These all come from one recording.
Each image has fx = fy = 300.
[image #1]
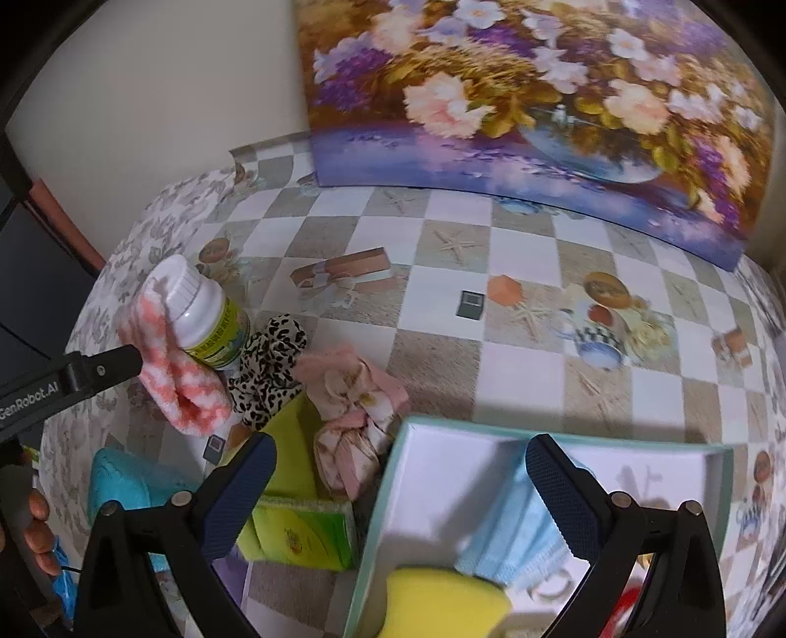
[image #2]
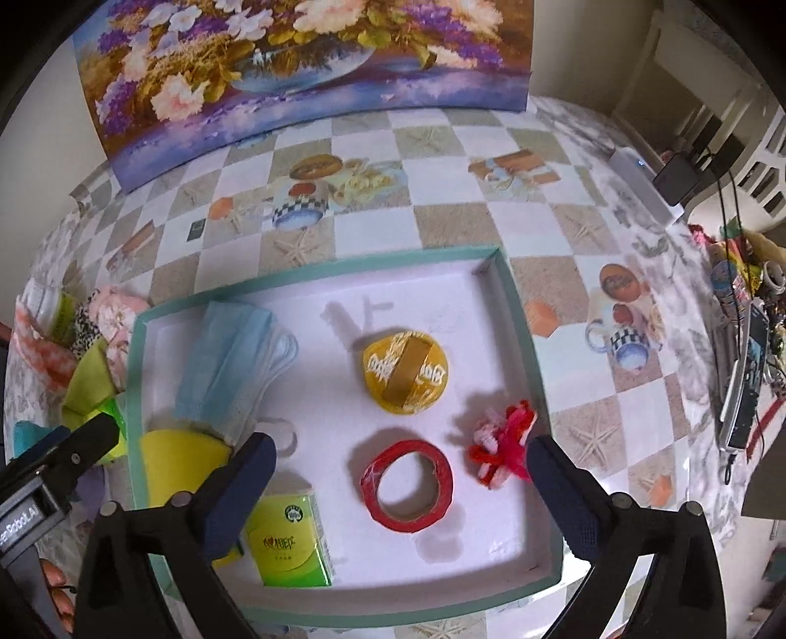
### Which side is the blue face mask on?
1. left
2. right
1.

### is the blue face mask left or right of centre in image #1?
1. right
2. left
1.

